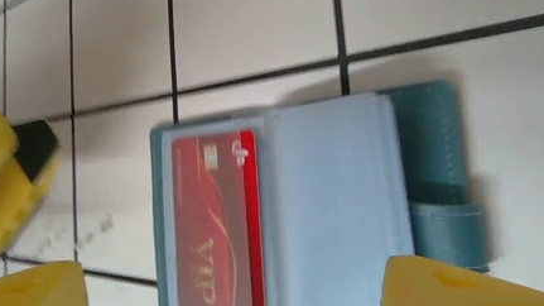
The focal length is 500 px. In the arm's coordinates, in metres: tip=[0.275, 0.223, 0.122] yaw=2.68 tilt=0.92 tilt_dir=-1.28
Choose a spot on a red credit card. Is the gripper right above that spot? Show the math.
Red credit card: pixel (216, 189)
Going straight down, the gripper lands at: (425, 236)
Gap right in the picture ≈ -0.095 m
Gap up in the picture ≈ 0.014 m
Picture right, in the arm's axes = (cos(yaw), sin(yaw)) = (cos(2.68), sin(2.68)) = (-0.895, 0.445)
Picture up, in the arm's axes = (-sin(yaw), cos(yaw)) = (-0.445, -0.895)
Move = gap right · picture right + gap up · picture up = -0.095 · (-0.895, 0.445) + 0.014 · (-0.445, -0.895) = (0.079, -0.055) m
New position = tip + move = (0.275, 0.223) + (0.079, -0.055) = (0.354, 0.168) m
Length of the move = √(0.079² + (-0.055)²) = 0.096 m
Lined up (within 0.02 m)? 0.096 ≥ 0.02, so no
